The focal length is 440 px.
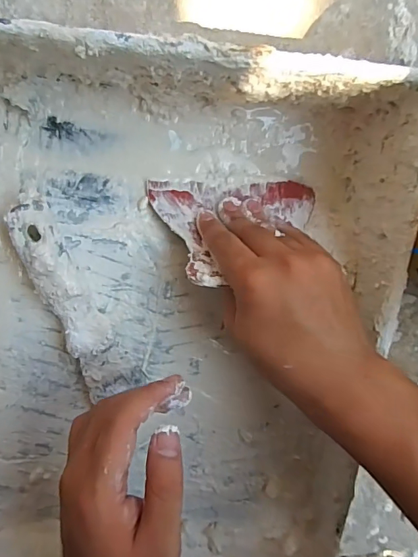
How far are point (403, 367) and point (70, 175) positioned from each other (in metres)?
0.307

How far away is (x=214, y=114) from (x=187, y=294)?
130 mm

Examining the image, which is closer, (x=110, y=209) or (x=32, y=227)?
(x=32, y=227)

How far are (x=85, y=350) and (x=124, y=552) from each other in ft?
0.389

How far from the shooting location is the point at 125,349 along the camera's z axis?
12.05 inches

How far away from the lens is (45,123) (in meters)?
0.289

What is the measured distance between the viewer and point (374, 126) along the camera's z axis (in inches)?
12.36

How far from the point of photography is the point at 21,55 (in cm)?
23.3

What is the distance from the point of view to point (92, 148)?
0.987ft

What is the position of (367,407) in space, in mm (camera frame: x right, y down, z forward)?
(76, 63, 239)

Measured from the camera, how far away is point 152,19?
0.298 meters

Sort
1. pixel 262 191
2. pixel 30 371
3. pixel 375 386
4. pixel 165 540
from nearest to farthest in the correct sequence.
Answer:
pixel 165 540 < pixel 375 386 < pixel 30 371 < pixel 262 191

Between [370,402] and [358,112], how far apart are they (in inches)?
7.62

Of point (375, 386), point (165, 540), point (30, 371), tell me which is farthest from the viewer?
point (30, 371)

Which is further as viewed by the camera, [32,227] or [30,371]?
[30,371]

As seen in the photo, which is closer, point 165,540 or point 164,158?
point 165,540

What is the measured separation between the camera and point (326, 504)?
349 mm

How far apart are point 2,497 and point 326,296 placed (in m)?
0.272

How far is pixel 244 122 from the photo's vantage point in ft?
1.044

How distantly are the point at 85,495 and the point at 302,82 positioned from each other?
25.5 centimetres

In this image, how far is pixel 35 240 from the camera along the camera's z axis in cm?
25.5

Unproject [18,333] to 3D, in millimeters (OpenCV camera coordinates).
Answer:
(-134, 38, 289)

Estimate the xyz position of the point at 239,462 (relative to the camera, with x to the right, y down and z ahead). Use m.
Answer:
(0.019, 0.139, 0.349)
